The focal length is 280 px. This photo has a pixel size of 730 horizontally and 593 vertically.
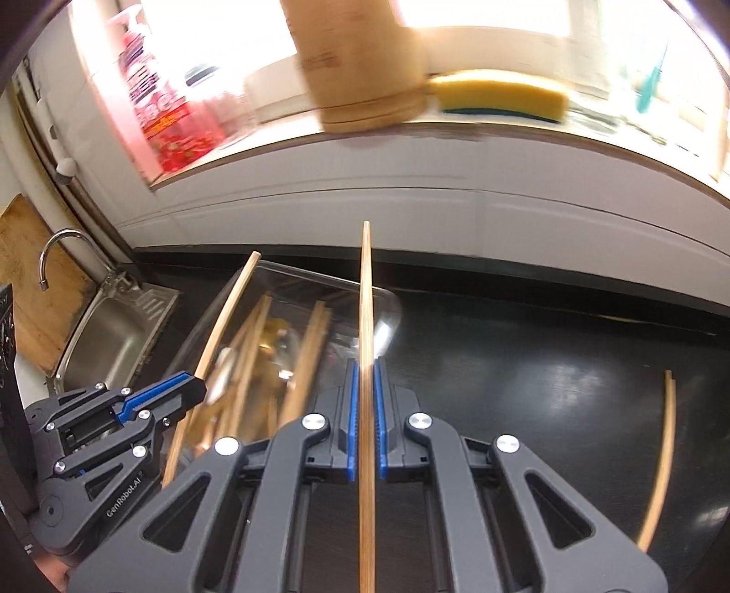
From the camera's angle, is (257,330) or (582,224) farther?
(257,330)

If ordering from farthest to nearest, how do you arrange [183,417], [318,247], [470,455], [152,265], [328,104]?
[152,265] → [318,247] → [328,104] → [183,417] → [470,455]

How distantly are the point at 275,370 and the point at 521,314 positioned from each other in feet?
0.822

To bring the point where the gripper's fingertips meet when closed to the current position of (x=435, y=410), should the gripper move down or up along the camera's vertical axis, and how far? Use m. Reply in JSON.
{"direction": "down", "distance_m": 0.058}

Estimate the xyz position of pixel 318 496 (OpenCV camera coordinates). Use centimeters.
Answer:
(-4.1, 16.8, 19.1)

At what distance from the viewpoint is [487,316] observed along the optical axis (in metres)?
0.258

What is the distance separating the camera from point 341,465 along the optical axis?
6.6cm

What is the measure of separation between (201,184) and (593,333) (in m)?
0.475

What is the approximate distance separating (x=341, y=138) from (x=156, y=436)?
237 mm

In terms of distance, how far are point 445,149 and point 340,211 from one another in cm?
12.3

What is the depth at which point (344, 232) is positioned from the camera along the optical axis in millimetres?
288

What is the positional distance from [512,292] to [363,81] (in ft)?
0.741

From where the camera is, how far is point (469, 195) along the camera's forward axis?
0.204 meters

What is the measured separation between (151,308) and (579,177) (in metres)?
0.609

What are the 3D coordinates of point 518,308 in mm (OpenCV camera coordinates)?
(154, 10, 254)

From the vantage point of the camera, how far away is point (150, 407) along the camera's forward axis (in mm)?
110

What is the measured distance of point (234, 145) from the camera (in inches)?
9.92

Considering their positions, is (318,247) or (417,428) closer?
(417,428)

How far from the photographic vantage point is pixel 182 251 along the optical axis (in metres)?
0.418

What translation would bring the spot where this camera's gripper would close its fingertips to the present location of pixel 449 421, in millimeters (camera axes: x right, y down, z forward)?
(67, 65, 80)

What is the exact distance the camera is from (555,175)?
0.519ft

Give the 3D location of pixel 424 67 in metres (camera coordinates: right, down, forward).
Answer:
(0.043, -0.173, 0.153)

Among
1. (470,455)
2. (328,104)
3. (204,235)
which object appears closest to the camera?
(470,455)

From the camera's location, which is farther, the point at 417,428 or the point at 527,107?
the point at 527,107

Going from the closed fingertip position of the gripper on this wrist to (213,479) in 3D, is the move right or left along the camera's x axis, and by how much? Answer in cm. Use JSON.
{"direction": "left", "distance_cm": 4.0}

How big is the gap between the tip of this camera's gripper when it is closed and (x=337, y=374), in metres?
0.136

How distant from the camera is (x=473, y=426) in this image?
0.201m
